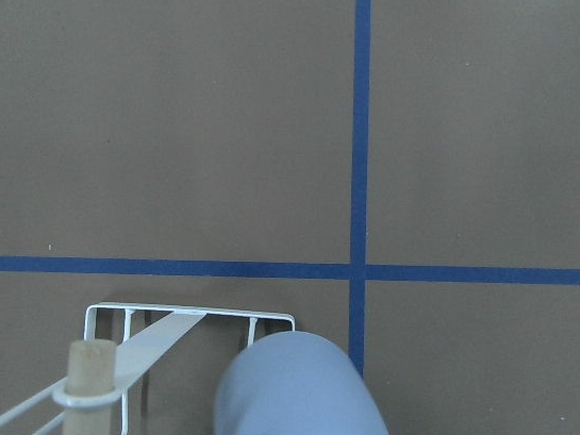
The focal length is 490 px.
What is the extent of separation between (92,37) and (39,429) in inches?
10.31

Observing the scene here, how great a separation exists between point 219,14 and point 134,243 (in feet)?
0.527

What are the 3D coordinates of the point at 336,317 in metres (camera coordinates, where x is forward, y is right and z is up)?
(0.319, 0.030, -0.065)

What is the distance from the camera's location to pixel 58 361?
320 millimetres

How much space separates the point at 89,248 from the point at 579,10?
354 mm

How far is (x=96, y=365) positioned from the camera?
14.4cm

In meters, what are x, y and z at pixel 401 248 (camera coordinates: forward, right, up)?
(0.320, 0.072, -0.020)

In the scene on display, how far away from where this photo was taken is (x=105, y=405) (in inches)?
5.65

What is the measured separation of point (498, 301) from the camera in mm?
318

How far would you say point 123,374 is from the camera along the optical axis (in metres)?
0.166

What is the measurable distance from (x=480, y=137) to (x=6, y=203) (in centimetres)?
31.4

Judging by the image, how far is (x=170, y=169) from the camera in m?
0.324

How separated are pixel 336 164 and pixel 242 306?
0.111m

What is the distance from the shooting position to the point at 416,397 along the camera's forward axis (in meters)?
0.316

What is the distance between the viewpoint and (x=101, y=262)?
0.322 meters

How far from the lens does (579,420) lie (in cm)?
31.5

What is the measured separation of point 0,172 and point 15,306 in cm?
9.0

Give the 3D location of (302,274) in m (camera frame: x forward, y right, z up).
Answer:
(0.320, 0.008, -0.037)
